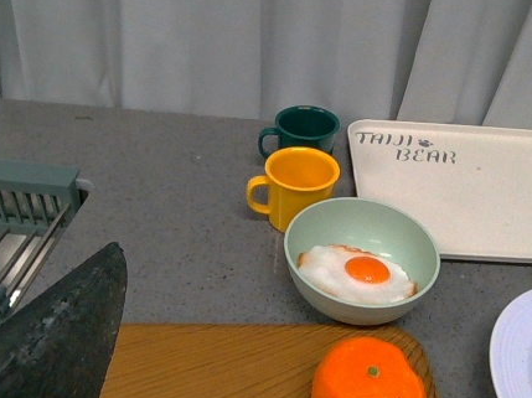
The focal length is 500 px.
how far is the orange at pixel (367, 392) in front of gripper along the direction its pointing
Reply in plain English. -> Ignoring sideways offset, the orange at pixel (367, 392) is ahead of the fingertips along the gripper's pointing direction by 4.6 inches.
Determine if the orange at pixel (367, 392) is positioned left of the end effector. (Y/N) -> N
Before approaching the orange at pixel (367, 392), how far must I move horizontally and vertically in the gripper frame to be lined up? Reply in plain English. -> In the gripper's frame, pointing the fingers straight at the orange at pixel (367, 392) calls for a shift of 1.7 inches to the right and 8.1 inches down.
